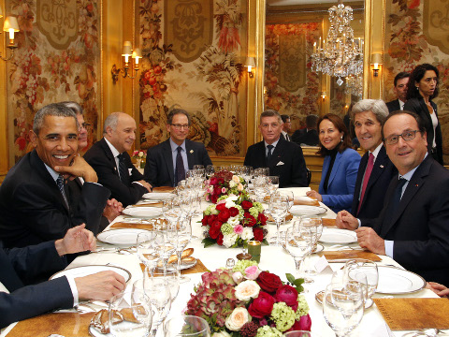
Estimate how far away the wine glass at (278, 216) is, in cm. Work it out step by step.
Endpoints: (279, 193), (277, 245)
Real span ≈ 27.4 cm
Span in pixels = √((279 − 277)² + (245 − 193)²) = 52 px
Focal length ≈ 440 px
Distance = focal length × real span / span in pixels = 440 × 27.4 / 52 = 231.8 cm
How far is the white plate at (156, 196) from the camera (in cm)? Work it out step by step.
Endpoints: (142, 195), (175, 196)
Real span ≈ 29.0 cm
Span in pixels = √((175 − 142)² + (196 − 195)²) = 33 px
Distance = focal length × real span / span in pixels = 440 × 29.0 / 33 = 386.7 cm
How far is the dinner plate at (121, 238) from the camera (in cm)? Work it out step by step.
Endpoints: (96, 237), (153, 237)
Real span ≈ 31.4 cm
Span in pixels = 153 − 96 = 57 px
Distance = focal length × real span / span in pixels = 440 × 31.4 / 57 = 242.4 cm
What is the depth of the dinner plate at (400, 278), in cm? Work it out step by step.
Endpoints: (378, 279), (425, 283)
Real span ≈ 18.7 cm
Span in pixels = √((425 − 378)² + (283 − 279)²) = 47 px
Distance = focal length × real span / span in pixels = 440 × 18.7 / 47 = 175.1 cm
